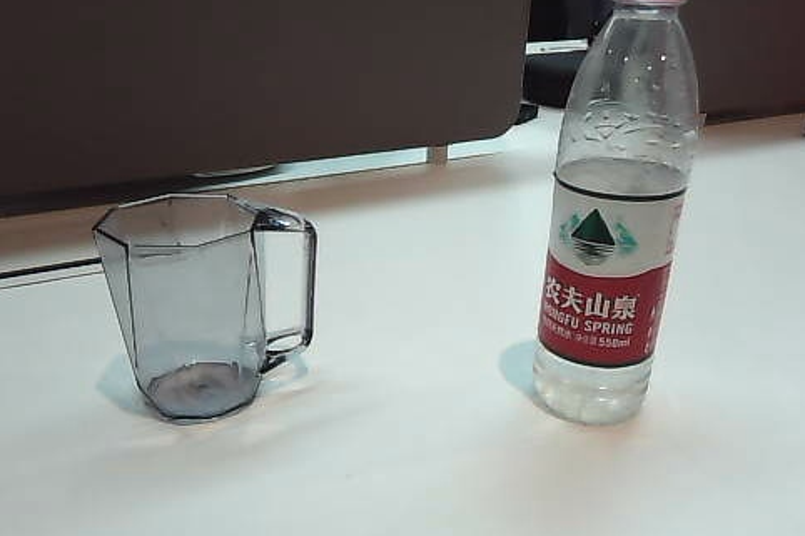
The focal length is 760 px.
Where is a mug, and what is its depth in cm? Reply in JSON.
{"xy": [192, 311], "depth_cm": 37.5}
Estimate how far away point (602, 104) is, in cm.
34.2
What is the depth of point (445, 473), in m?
0.374
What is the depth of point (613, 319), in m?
0.384
